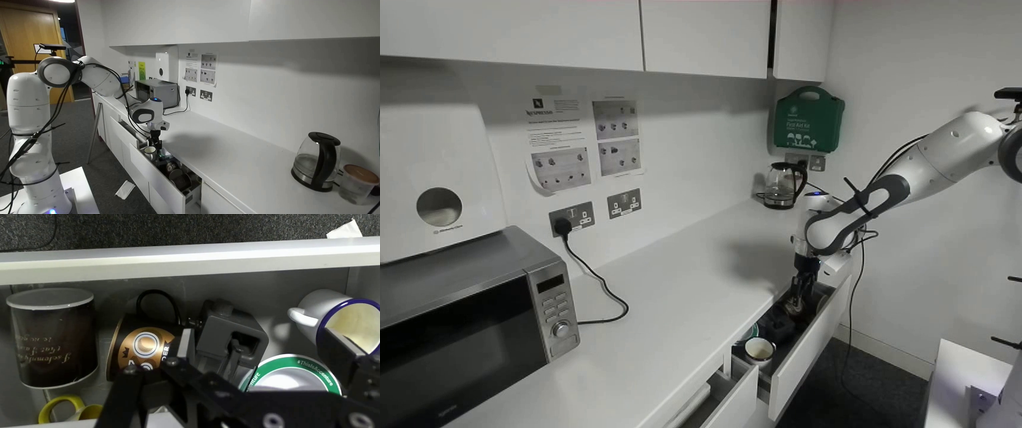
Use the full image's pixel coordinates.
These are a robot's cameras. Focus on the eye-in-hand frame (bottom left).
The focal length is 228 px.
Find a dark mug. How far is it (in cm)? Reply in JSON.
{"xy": [53, 341], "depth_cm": 25.3}
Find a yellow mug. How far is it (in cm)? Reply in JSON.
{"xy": [90, 412], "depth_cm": 33.4}
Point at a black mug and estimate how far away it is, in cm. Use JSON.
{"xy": [141, 344], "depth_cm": 26.6}
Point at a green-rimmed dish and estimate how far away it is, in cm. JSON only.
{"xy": [287, 361], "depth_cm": 33.9}
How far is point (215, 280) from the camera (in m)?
0.320
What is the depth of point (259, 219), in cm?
97.8
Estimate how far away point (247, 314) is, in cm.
33.6
